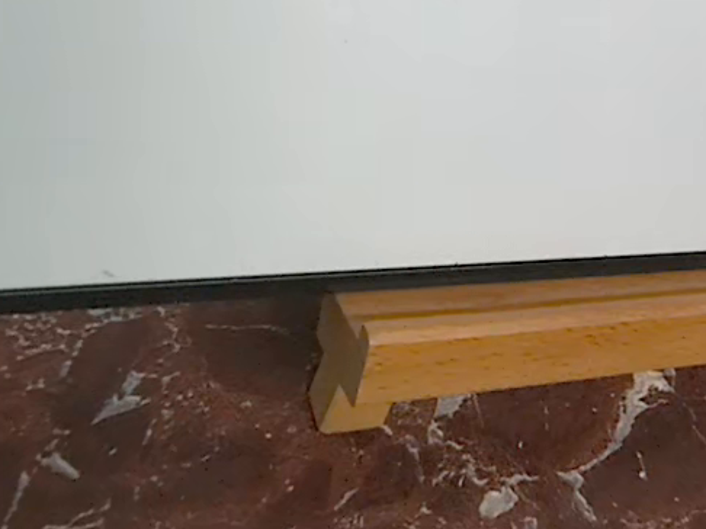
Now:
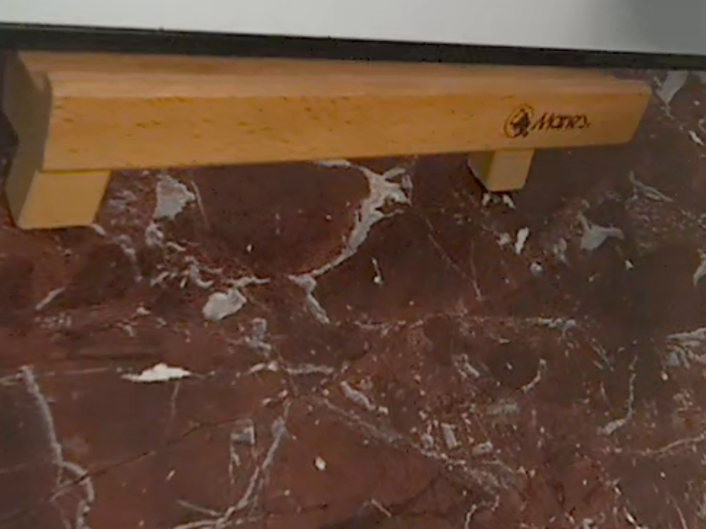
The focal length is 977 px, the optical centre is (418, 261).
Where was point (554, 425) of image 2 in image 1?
out of view
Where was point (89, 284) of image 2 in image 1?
[378, 484]
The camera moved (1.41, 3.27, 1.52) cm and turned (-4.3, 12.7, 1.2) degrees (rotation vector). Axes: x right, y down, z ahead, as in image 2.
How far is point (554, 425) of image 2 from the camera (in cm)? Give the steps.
In image 1: out of view, so can't triangulate
Estimated depth: about 31.0 cm
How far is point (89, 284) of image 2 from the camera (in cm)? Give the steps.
In image 1: (378, 484)
Lens distortion: small, but non-square pixels can throw off triangulation
Estimated depth: about 24.4 cm
